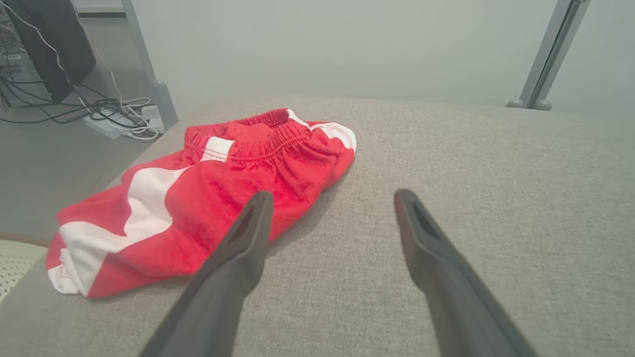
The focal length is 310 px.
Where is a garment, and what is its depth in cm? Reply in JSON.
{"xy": [141, 233], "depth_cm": 21.1}
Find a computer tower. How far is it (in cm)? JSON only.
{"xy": [19, 59], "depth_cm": 112.4}
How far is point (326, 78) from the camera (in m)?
0.80
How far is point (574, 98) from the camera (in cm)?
77.9
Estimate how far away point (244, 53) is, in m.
0.78
